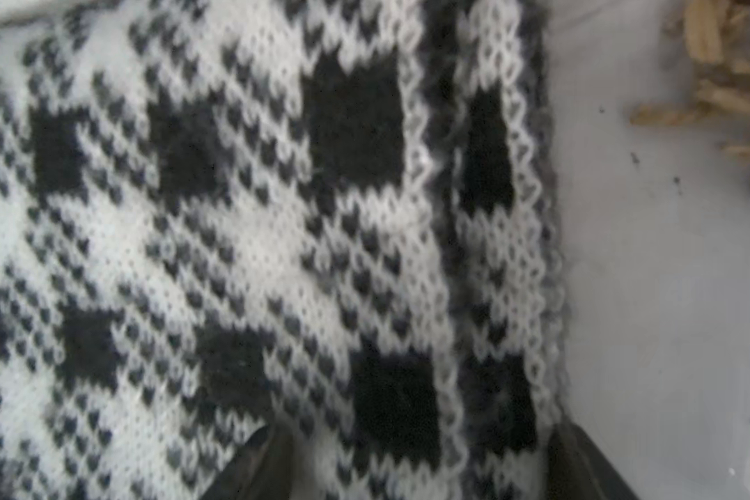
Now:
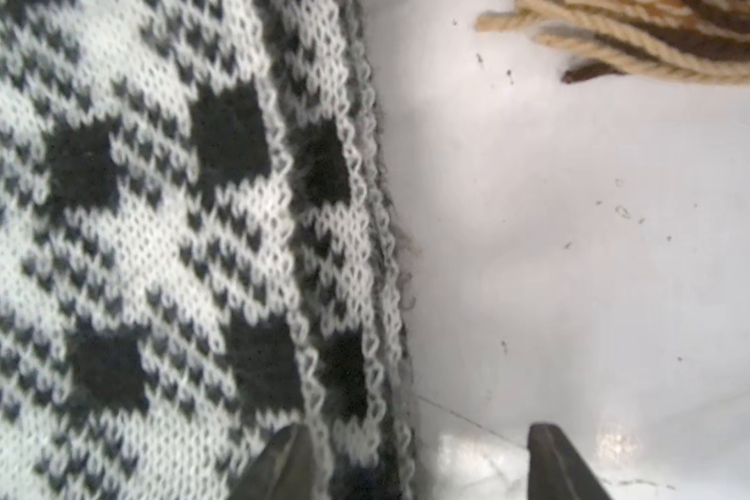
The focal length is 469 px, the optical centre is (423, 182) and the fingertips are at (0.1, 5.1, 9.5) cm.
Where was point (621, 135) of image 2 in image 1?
out of view
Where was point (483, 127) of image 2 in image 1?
[636, 248]
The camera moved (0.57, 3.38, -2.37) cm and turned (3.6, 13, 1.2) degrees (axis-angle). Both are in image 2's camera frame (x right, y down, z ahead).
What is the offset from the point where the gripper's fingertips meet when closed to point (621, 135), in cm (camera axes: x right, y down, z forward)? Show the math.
Match in image 1: out of view, so can't triangulate
Depth by eye ≈ 12.6 cm
Right of the camera = (x - centre x) × depth / focal length = (621 - 423) × 12.6 / 469 = 5.3 cm
Down from the camera = (y - centre y) × depth / focal length = (135 - 182) × 12.6 / 469 = -1.3 cm
Offset = (right, down, depth) - fingertips = (5.3, -1.3, 12.6) - (0.1, 5.1, 9.5) = (5.2, -6.4, 3.1) cm
Would closing now pinch that exact spot? no
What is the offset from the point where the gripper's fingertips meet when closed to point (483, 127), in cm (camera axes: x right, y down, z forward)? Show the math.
Match in image 1: (636, 248)
Lens distortion: small
With the camera's turn undone = (636, 248) rotated by (-3.6, -13, -1.2) degrees = (521, 269)
Parallax in y = 269 - 127 = 142 px
Pixels from centre = 269 - 182 = 87 px
Depth = (focal length × move down - pixels from centre × move ahead) / parallax = (469 × 3.38 - 87 × (-2.37)) / 142 = (1585.22 - (-206.19)) / 142 = 1791.41 / 142 = 12.6 cm
Right of the camera = (x - centre x) × depth / focal length = (483 - 423) × 12.6 / 469 = 1.6 cm
Down from the camera = (y - centre y) × depth / focal length = (127 - 182) × 12.6 / 469 = -1.5 cm
Offset = (right, down, depth) - fingertips = (1.6, -1.5, 12.6) - (0.1, 5.1, 9.5) = (1.5, -6.6, 3.1) cm
Would closing now pinch that exact spot? no
